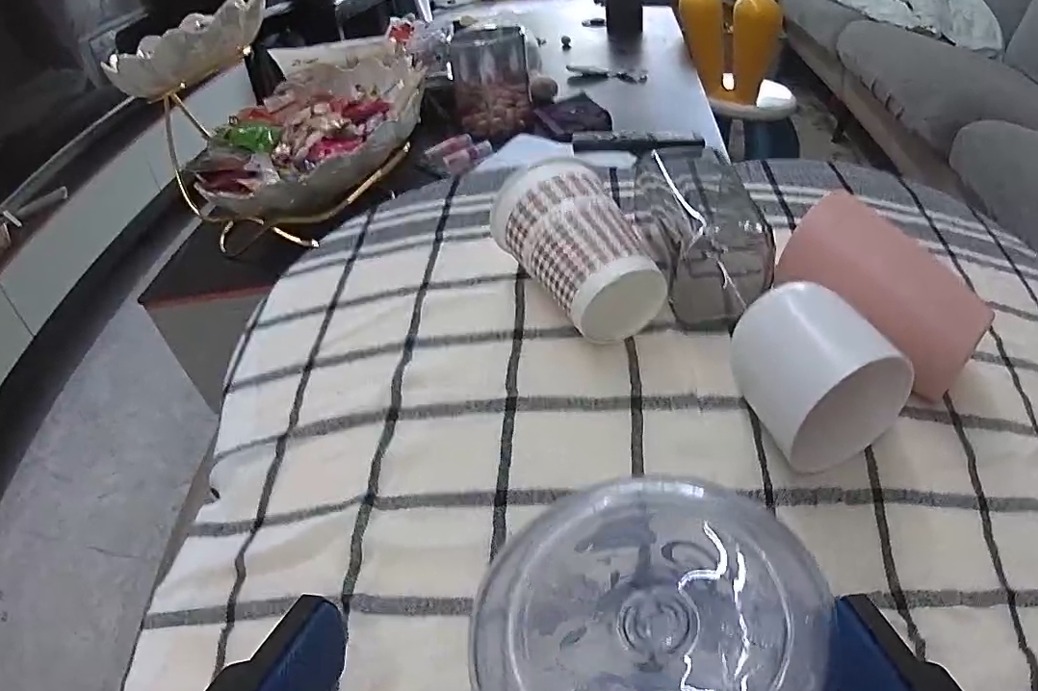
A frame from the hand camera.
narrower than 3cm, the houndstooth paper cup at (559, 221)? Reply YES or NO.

NO

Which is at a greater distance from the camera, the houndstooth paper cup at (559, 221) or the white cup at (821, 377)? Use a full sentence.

From the camera's viewpoint, the farther of the houndstooth paper cup at (559, 221) and the white cup at (821, 377) is the houndstooth paper cup.

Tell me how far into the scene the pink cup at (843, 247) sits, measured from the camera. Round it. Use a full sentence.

In this image, the depth of the pink cup at (843, 247) is roughly 25cm.

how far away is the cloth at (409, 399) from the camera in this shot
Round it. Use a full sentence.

In this image, the depth of the cloth at (409, 399) is roughly 29cm.

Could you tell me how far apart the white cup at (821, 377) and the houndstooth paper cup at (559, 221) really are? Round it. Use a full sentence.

The distance from the white cup at (821, 377) to the houndstooth paper cup at (559, 221) is 15cm.

